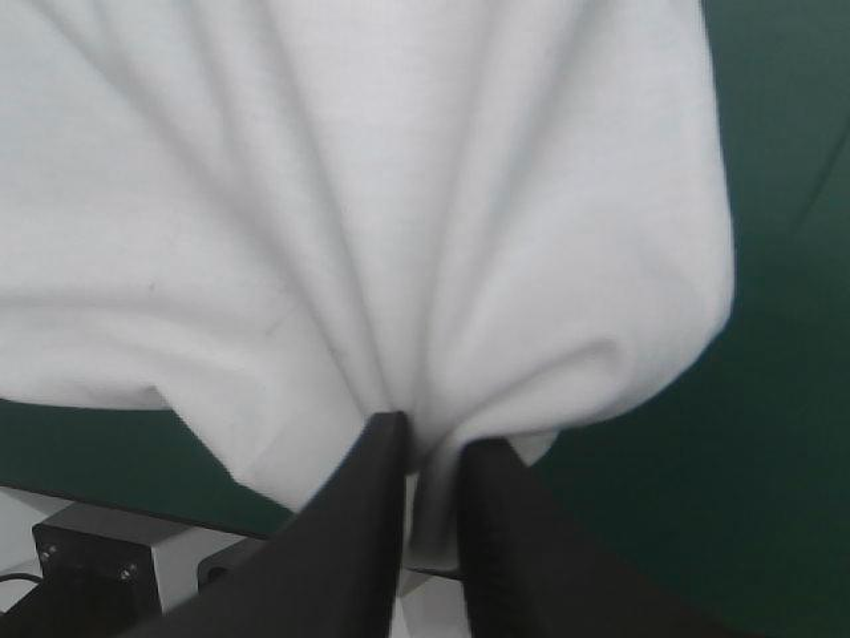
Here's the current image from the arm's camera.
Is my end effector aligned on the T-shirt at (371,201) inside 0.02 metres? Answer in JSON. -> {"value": false}
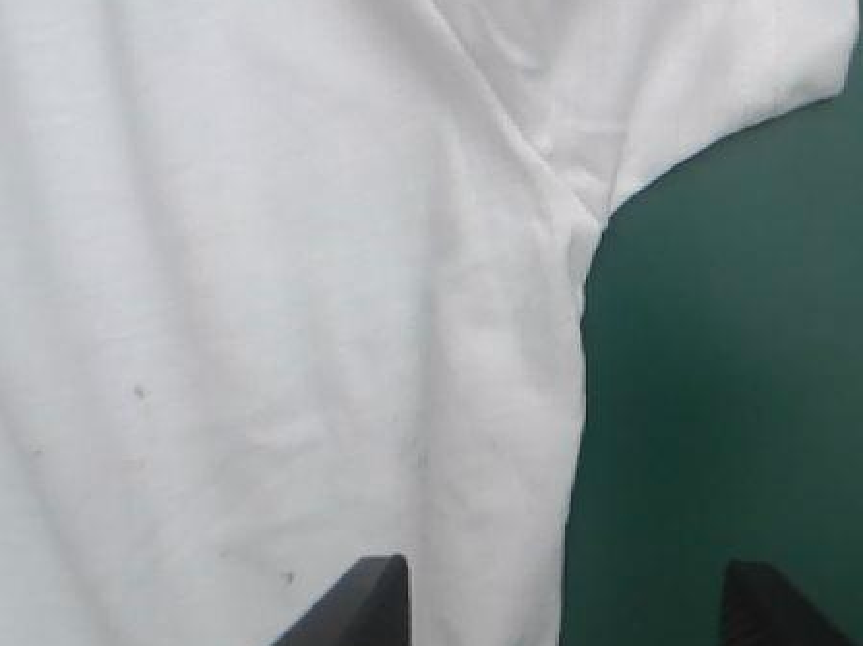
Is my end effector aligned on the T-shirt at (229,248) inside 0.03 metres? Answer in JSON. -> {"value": false}
